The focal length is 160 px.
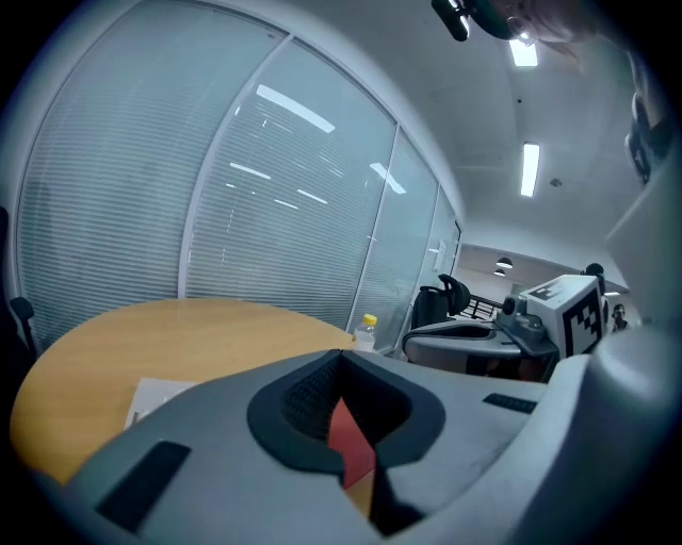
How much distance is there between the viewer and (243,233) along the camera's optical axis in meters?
0.67

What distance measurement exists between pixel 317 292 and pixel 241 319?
0.52 m

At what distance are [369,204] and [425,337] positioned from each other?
3.725 feet

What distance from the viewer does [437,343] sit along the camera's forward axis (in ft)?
0.37

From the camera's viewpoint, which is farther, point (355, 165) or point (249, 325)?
point (355, 165)

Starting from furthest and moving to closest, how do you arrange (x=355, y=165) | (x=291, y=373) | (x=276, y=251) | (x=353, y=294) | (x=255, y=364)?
(x=353, y=294), (x=355, y=165), (x=276, y=251), (x=255, y=364), (x=291, y=373)

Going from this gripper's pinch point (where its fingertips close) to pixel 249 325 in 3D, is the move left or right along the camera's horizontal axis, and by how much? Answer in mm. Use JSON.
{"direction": "left", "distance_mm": 339}

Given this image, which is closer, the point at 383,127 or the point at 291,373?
the point at 291,373

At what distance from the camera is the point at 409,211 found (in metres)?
1.47

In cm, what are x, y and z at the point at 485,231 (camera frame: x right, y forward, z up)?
(318.4, 278.6, 90.3)

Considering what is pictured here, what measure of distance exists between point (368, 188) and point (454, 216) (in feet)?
7.79

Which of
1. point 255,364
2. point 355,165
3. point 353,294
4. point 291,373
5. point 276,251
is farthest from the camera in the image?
point 353,294

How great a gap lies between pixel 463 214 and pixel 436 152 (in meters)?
1.80

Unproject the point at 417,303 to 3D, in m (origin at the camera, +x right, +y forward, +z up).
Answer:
(0.270, 0.533, -0.112)

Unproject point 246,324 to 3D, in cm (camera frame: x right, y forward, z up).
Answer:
(-34.6, 52.9, -19.1)

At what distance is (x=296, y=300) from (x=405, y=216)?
123.9 cm

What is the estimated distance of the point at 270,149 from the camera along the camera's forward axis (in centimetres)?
63.0

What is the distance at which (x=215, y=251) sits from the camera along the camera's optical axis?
0.61m

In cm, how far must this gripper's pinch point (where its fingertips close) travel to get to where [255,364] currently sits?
37.8

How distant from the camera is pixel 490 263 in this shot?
3.31 meters

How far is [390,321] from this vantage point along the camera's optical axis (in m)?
1.73

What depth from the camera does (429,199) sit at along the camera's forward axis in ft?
5.61

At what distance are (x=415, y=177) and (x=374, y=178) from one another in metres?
0.66

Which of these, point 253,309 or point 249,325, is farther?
point 253,309

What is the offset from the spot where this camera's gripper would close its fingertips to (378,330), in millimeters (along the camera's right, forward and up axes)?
(393, 1507, -561)

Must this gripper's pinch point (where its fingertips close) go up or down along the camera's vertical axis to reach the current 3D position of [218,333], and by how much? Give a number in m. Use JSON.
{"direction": "down", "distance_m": 0.139}

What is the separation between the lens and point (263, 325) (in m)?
0.56
